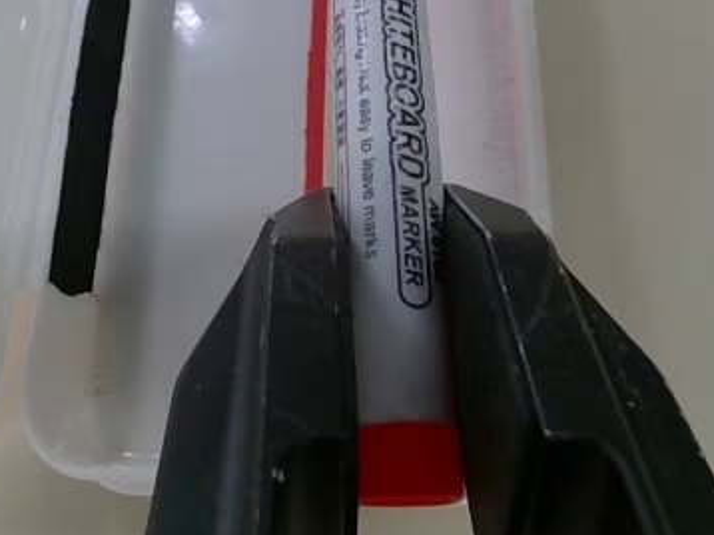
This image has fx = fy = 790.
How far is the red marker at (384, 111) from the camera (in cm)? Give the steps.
Actual size: about 1.3 cm
Edges: (332, 116), (435, 108)
Size in the image = sqrt((435 - 332)^2 + (116 - 108)^2) = 103 px
Depth = focal length * actual size / size in the image = 790 * 1.3 / 103 = 10.0 cm
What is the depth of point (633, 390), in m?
0.065
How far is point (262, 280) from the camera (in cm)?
7.6
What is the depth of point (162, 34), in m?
0.169
